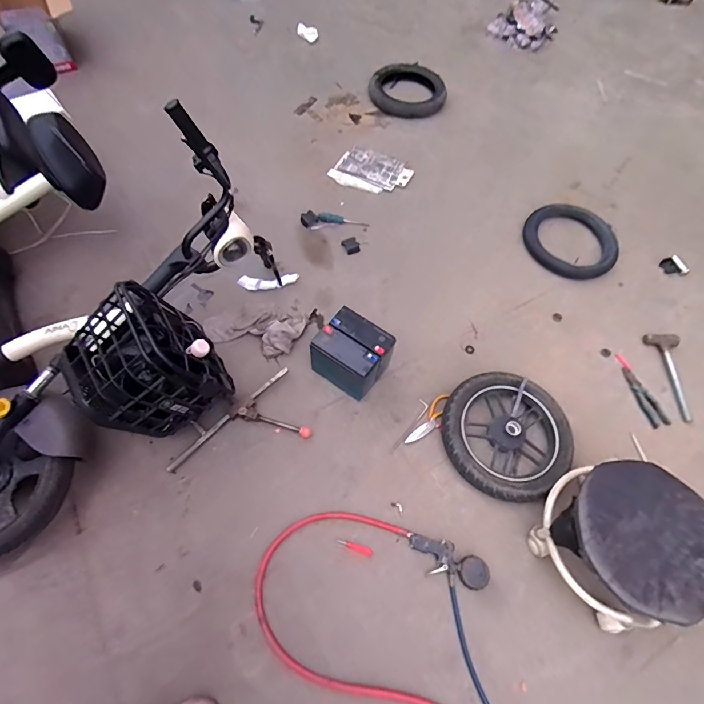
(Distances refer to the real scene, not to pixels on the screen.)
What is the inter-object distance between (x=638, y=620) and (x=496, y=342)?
74.9 cm

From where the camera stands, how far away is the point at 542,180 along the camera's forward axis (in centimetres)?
168.4

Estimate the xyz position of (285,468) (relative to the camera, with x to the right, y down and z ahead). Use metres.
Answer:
(-0.173, 0.302, 1.080)

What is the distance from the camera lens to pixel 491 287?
1.370 m

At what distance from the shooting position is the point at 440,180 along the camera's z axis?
163.9 cm

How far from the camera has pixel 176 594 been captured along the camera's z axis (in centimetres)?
93.7

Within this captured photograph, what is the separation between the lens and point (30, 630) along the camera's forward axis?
0.885 m

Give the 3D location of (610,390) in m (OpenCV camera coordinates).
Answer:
(0.777, 0.114, 1.250)

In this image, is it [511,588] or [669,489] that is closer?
[669,489]

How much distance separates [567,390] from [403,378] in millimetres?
501

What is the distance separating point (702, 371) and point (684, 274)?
39.1 centimetres

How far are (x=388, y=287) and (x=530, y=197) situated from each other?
733 millimetres

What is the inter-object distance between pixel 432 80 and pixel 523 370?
140.0 cm

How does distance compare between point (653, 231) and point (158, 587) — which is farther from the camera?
point (653, 231)

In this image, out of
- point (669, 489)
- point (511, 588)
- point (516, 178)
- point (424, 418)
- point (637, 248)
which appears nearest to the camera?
point (669, 489)

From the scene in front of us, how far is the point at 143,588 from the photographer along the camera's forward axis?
36.90 inches

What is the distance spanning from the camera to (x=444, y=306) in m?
1.349

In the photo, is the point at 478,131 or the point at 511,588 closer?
the point at 511,588

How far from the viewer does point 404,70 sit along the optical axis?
72.74 inches

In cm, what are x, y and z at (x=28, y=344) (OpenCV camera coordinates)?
(-80.2, -1.8, 103.1)

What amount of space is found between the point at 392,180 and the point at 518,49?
50.64 inches

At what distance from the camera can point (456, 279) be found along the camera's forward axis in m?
1.388

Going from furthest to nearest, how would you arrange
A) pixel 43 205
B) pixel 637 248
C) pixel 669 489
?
1. pixel 637 248
2. pixel 43 205
3. pixel 669 489
